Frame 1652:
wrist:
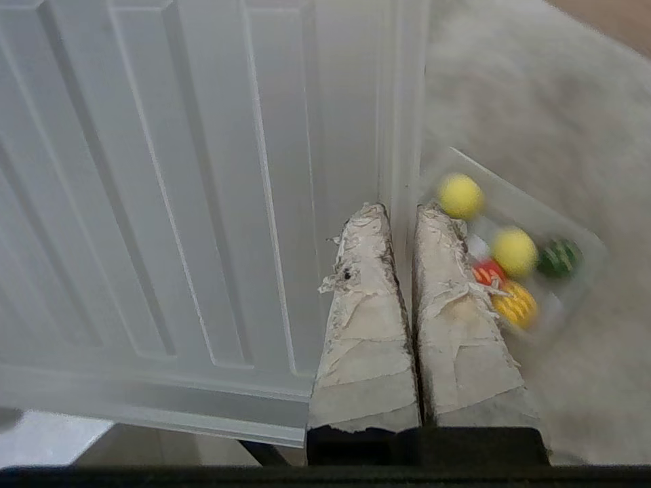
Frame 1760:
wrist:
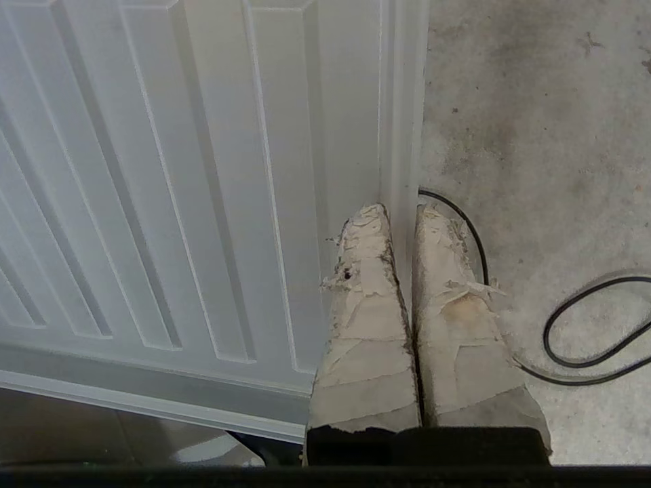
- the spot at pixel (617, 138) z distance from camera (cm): 53.7
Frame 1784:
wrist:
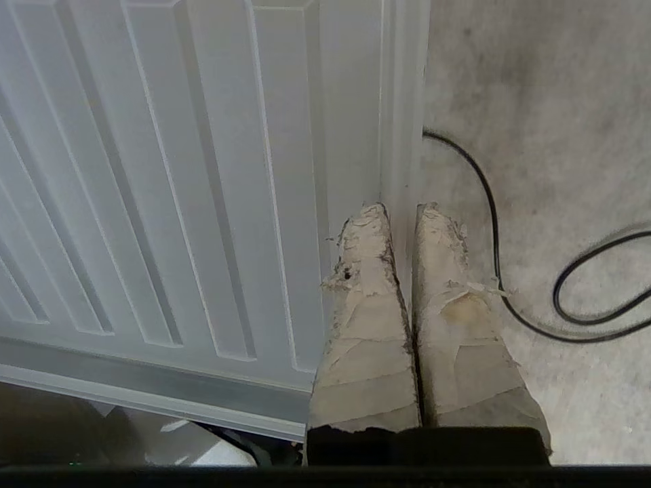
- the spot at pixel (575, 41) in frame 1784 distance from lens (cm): 45.0
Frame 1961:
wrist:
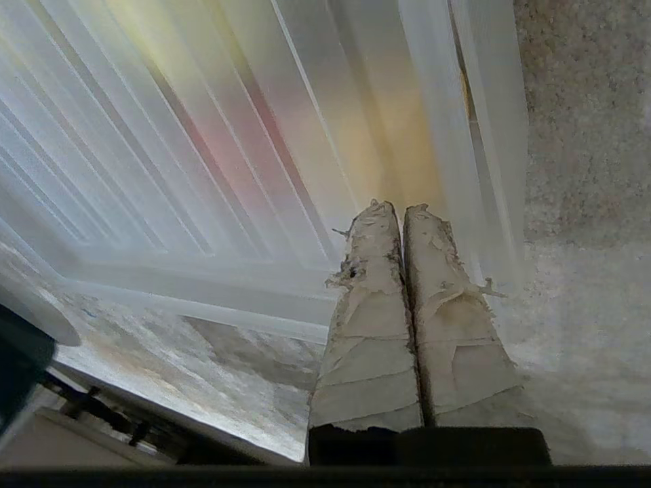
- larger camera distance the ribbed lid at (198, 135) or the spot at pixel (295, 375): spot at pixel (295, 375)
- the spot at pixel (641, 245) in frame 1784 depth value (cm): 48.7
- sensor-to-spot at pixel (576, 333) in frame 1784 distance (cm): 51.9
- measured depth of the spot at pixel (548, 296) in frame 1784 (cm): 51.2
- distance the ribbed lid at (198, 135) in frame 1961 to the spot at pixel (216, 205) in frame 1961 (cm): 5.8
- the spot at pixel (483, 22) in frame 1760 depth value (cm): 55.9
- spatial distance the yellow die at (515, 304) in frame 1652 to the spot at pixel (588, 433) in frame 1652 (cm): 20.2
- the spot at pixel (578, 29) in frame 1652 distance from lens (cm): 79.3
